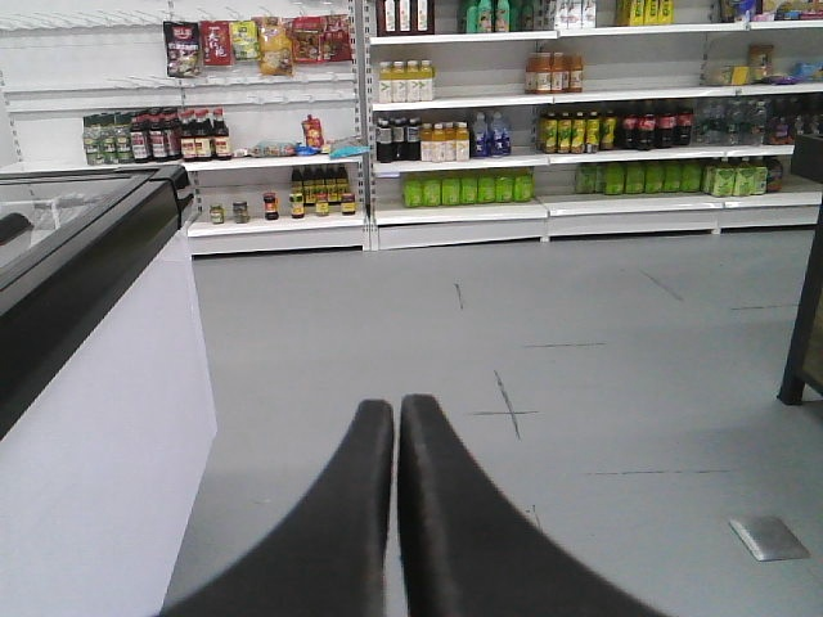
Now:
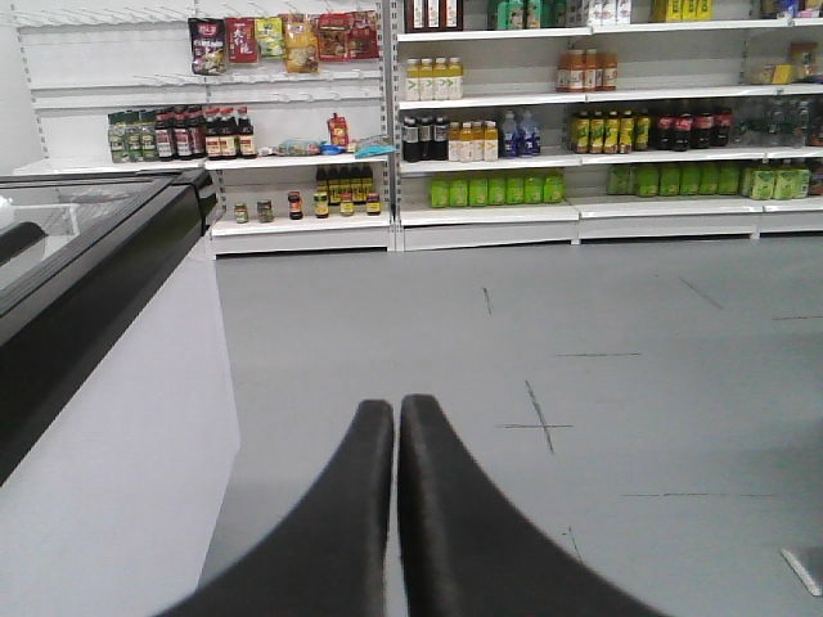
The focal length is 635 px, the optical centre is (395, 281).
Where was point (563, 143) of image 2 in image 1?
[533, 143]
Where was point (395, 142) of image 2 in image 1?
[369, 143]
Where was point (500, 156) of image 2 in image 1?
[472, 156]
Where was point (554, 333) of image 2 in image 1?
[523, 326]
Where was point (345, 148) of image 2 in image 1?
[319, 149]
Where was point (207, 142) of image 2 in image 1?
[182, 143]
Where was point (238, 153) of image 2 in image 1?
[213, 155]
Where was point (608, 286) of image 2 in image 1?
[576, 280]
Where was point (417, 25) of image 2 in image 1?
[389, 28]
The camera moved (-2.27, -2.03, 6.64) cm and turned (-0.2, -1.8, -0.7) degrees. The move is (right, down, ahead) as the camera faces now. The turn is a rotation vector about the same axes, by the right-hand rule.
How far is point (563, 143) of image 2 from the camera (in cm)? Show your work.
Same point in image 1: (533, 143)
Lens distortion: small
Corrected for the turn = (533, 143) rotated by (0.2, 1.8, 0.7) degrees = (556, 141)
Disparity in x = 556 − 563 = -7 px, too small to triangulate
Depth ≈ 339.1 cm
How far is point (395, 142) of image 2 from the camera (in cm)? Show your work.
Same point in image 1: (369, 143)
Lens distortion: small
Corrected for the turn = (369, 143) rotated by (0.2, 1.8, 0.7) degrees = (391, 141)
Disparity in x = 391 − 395 = -4 px, too small to triangulate
Depth ≈ 330.9 cm
